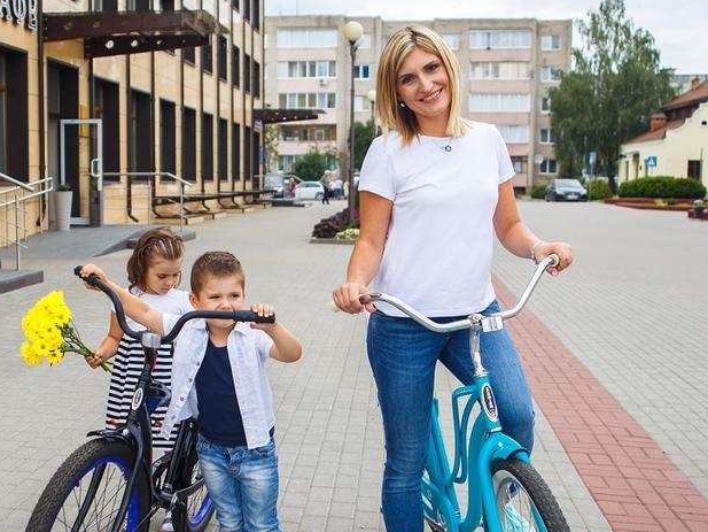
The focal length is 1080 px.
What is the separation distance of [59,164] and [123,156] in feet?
11.1

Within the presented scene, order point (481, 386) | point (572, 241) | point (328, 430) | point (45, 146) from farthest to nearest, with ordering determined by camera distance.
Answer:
1. point (572, 241)
2. point (45, 146)
3. point (328, 430)
4. point (481, 386)

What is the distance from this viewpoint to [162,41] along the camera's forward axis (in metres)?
24.4

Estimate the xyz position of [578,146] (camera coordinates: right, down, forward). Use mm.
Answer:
(15905, -8492, 80782)

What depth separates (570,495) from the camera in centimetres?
538

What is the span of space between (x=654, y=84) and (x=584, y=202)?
17781 millimetres

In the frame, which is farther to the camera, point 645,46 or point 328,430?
point 645,46

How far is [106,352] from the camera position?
3824mm

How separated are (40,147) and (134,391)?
1827cm

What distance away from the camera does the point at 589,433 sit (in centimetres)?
675

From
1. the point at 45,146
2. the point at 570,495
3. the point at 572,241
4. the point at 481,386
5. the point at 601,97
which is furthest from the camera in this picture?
the point at 601,97

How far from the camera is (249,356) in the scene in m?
3.54

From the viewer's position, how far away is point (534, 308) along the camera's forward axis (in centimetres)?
1304

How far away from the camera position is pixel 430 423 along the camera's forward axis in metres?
3.63

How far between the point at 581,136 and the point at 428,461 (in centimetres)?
7863

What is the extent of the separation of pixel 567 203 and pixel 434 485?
62.4 m

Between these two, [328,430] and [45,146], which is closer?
[328,430]

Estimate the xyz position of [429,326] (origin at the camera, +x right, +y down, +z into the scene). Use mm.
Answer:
(221, 182, 3258)

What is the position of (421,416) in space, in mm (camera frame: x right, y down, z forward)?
(217, 492, 3557)

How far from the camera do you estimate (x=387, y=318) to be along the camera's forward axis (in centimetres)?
353

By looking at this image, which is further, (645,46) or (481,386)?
(645,46)

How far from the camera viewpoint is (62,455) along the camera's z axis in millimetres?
5722

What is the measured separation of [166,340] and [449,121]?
114cm
